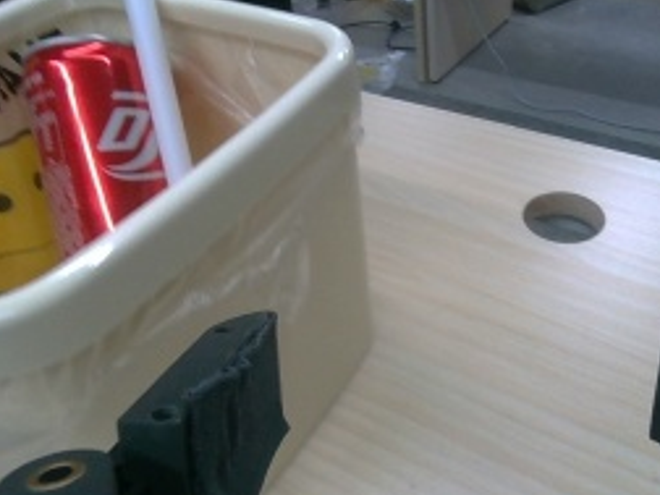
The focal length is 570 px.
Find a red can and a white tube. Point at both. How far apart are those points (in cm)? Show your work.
Red can: pixel (82, 77), depth ≈ 21.5 cm
White tube: pixel (168, 140), depth ≈ 22.2 cm
Offset in the image plane ≈ 3.7 cm
Depth offset = 22.2 - 21.5 = 0.7 cm
Straight-line distance = √(offset in the image plane² + depth offset²) = √(3.7² + 0.7²) = 3.8 cm
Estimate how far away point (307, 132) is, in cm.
17.6
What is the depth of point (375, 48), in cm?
200.3
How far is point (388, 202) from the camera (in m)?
0.374
